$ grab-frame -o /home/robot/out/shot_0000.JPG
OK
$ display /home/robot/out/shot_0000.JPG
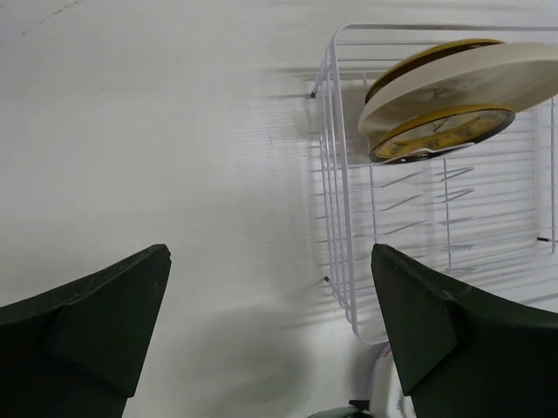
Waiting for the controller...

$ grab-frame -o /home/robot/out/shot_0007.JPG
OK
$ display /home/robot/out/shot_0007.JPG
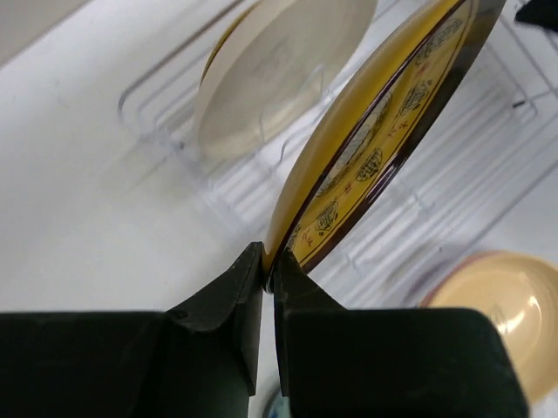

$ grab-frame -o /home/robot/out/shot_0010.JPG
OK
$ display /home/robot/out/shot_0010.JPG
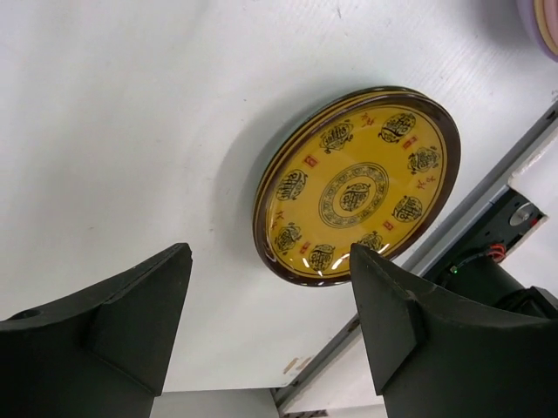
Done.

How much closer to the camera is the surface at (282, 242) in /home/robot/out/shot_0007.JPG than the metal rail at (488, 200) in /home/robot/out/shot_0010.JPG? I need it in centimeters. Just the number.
20.9
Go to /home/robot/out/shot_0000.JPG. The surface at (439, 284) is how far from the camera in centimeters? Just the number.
9.4
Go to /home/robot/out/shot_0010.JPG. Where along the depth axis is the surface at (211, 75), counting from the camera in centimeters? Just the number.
16.9
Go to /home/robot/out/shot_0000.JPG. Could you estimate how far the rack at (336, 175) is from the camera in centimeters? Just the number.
41.7
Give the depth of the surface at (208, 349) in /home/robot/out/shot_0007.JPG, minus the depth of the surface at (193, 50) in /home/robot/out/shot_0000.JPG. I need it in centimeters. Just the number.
-32.7
